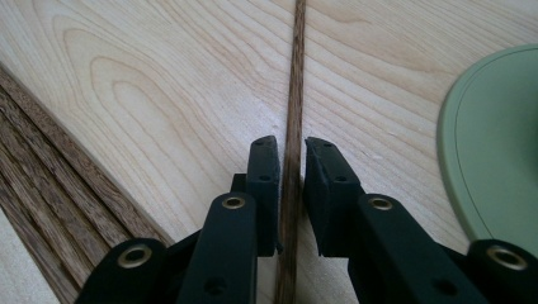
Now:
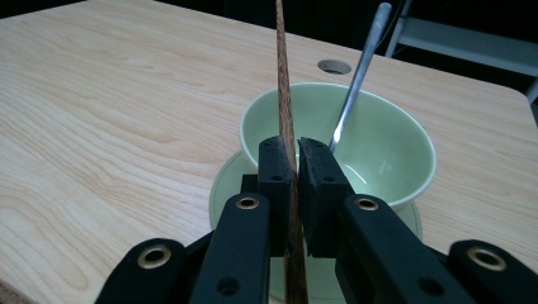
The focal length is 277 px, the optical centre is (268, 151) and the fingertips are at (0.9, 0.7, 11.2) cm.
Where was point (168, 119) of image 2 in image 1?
out of view
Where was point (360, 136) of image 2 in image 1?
out of view
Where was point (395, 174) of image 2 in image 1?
out of view
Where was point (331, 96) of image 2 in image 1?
out of view
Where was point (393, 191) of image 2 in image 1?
out of view
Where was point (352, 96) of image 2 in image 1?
out of view
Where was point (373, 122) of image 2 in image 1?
out of view
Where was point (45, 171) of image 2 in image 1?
[172, 36]
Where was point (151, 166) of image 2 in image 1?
[329, 59]
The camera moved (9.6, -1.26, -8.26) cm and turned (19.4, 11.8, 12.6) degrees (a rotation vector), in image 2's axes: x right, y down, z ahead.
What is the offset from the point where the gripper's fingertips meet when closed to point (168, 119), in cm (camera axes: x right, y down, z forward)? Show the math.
Match in image 1: out of view, so can't triangulate
Depth by eye ≈ 28.9 cm
Right of the camera = (x - centre x) · depth / focal length = (168 - 268) · 28.9 / 277 = -10.4 cm
Down from the camera = (y - centre y) · depth / focal length = (119 - 151) · 28.9 / 277 = -3.3 cm
Offset = (right, down, depth) - fingertips = (-10.4, -3.3, 28.9) - (0.9, 0.7, 11.2) = (-11.3, -4.0, 17.7) cm
Between the fingers? no
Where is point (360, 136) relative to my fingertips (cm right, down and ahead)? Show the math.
Match in image 1: out of view, so can't triangulate
Depth by eye ≈ 22.3 cm
Right of the camera = (x - centre x) · depth / focal length = (360 - 268) · 22.3 / 277 = 7.4 cm
Down from the camera = (y - centre y) · depth / focal length = (136 - 151) · 22.3 / 277 = -1.2 cm
Offset = (right, down, depth) - fingertips = (7.4, -1.2, 22.3) - (0.9, 0.7, 11.2) = (6.5, -1.9, 11.1) cm
Between the fingers? no
